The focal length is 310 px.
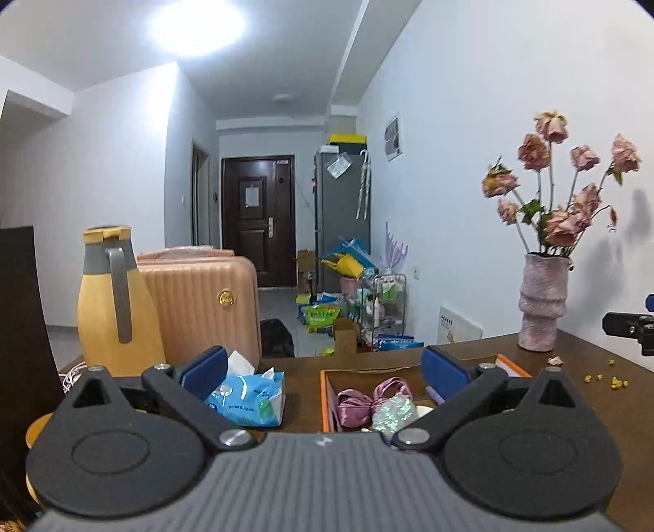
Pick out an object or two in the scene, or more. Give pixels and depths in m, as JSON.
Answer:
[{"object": "pink suitcase", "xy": [204, 307], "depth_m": 0.502}, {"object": "yellow jug", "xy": [115, 303], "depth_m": 0.309}, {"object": "pink satin pouch", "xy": [360, 405], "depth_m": 0.425}, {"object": "iridescent ball", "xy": [393, 415], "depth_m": 0.365}, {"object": "blue tissue pack", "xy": [249, 397], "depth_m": 0.421}, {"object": "orange-edged cardboard box", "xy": [325, 393], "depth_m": 0.405}]

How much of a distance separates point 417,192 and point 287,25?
1.77m

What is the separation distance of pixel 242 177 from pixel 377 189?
102.47 inches

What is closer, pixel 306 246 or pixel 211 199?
pixel 211 199

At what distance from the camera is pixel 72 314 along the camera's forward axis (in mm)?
2381

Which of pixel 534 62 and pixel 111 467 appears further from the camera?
pixel 534 62

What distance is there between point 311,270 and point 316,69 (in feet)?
8.68

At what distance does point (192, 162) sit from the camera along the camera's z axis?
3.21 meters

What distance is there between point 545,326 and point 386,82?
2.43 m

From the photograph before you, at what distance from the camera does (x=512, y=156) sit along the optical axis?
37.23 inches

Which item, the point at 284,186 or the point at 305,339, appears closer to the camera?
the point at 305,339

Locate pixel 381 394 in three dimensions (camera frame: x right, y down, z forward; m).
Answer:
(0.084, 0.184, 0.433)

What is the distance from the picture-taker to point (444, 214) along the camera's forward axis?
1.57 m

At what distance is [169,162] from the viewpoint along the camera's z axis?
2.47m

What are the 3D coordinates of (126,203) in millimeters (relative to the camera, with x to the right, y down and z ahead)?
(-1853, -645, 2334)

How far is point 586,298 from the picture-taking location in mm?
647

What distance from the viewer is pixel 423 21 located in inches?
54.99

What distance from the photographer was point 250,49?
7.353ft
